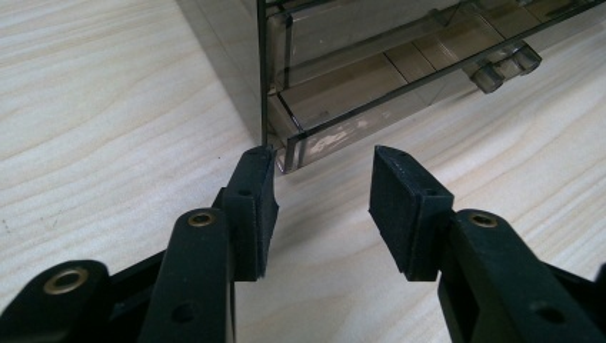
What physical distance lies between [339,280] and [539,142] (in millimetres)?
124

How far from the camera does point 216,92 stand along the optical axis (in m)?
0.147

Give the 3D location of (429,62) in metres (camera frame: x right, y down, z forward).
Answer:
(0.069, -0.058, 0.165)

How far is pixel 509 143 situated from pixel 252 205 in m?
0.140

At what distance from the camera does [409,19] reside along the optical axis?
4.23 inches

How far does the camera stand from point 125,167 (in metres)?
0.129

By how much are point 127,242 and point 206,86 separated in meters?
0.077

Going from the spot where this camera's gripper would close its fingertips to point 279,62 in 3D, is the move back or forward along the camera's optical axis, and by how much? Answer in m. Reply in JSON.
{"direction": "back", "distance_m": 0.024}

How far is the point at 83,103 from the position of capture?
13.9 centimetres

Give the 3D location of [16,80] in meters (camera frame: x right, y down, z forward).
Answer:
(-0.130, -0.041, 0.140)

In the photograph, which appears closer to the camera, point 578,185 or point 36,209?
point 36,209

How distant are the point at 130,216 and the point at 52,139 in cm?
5.1

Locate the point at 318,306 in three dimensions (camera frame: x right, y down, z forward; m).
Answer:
(0.006, 0.051, 0.115)

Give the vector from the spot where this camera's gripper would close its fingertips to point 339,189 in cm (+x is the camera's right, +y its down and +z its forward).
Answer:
(0.6, 0.1, 2.2)

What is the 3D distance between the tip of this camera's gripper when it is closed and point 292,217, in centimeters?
2.4

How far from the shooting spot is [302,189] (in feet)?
0.434

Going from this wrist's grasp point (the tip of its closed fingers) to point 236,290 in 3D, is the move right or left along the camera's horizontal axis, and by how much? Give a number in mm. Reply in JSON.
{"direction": "left", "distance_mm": 35}

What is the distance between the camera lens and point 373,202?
0.330 ft

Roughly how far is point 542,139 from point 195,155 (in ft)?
0.554

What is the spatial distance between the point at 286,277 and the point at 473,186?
0.307 ft

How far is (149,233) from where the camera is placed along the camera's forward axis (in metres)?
0.120

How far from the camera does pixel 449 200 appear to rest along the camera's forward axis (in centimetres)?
7.4

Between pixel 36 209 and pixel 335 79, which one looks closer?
pixel 36 209

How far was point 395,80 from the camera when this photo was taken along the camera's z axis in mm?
159
